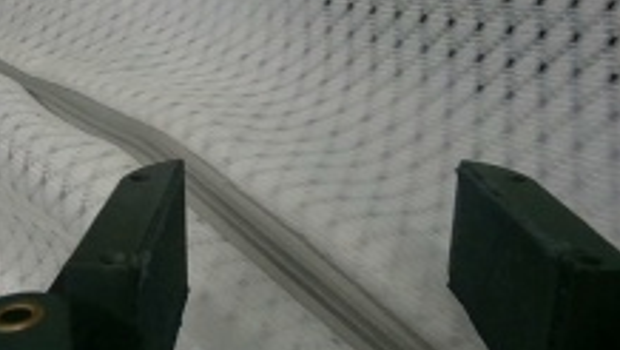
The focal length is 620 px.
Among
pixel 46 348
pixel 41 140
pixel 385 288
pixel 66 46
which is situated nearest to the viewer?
pixel 46 348

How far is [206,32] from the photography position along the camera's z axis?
20.8 cm

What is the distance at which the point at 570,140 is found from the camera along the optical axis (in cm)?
15.3

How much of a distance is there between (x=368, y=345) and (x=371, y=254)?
0.072ft

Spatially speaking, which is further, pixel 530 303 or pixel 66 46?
pixel 66 46

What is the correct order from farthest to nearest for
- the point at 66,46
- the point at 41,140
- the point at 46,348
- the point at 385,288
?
the point at 66,46 > the point at 41,140 > the point at 385,288 > the point at 46,348

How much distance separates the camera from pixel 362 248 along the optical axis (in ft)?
0.42

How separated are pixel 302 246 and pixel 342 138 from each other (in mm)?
49

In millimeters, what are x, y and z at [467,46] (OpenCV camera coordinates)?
(42, -35, 170)

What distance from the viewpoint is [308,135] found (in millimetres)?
172

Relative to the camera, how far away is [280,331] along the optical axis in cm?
11.7

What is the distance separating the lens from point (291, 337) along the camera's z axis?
11.6 centimetres

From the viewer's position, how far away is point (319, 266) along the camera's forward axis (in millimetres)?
126

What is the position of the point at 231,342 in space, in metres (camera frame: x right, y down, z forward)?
(-0.016, 0.034, 0.123)

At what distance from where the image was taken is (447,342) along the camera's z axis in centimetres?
11.0

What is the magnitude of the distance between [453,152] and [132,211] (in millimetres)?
102

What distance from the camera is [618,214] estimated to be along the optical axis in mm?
144

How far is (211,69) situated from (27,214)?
0.07 meters

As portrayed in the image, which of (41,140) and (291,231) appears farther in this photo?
(41,140)

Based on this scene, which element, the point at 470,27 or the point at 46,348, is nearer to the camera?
the point at 46,348

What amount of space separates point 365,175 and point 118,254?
9.7 centimetres

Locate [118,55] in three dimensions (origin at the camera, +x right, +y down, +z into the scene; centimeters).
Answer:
(-6.6, -4.1, 20.9)

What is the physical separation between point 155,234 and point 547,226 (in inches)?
1.92
